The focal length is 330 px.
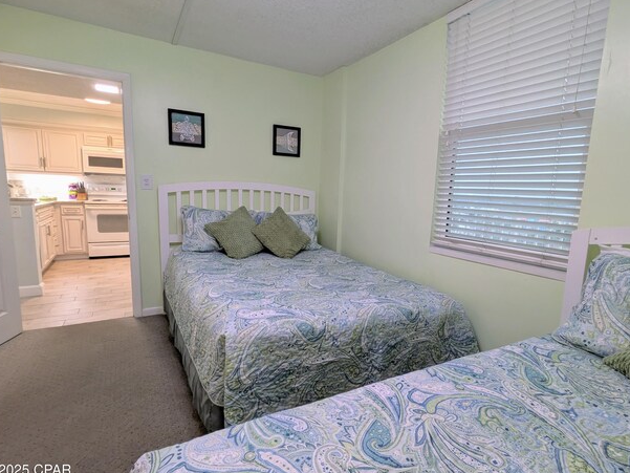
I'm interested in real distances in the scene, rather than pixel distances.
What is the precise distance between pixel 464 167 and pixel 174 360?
2346 millimetres

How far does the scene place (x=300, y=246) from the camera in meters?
2.90

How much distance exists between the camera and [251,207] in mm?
3342

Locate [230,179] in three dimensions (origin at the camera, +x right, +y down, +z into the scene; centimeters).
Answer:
(-83, -55, 325)

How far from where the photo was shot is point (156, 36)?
9.00 ft

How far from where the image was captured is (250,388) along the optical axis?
1326 millimetres

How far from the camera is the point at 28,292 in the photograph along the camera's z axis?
3.50 m

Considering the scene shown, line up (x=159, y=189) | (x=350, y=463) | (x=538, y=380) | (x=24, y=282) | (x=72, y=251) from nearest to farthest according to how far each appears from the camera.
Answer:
(x=350, y=463)
(x=538, y=380)
(x=159, y=189)
(x=24, y=282)
(x=72, y=251)

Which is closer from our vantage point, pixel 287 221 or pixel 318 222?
pixel 287 221

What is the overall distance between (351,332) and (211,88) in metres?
2.63

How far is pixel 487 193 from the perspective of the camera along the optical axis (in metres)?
1.97

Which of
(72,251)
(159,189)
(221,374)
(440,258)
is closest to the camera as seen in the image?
(221,374)

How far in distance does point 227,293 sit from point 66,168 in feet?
16.8

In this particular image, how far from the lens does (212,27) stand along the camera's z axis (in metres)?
2.53

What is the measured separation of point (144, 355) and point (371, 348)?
67.6 inches

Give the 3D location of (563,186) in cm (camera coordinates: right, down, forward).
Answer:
(123, -25, 161)

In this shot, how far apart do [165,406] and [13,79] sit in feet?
12.1

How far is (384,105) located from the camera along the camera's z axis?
8.87 feet

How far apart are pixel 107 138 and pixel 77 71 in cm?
329

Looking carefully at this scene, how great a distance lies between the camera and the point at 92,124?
5.33 metres

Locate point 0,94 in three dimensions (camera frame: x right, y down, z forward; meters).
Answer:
(-4.29, -1.93, 4.64)

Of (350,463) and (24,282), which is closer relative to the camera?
(350,463)

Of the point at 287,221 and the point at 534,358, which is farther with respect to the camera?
the point at 287,221
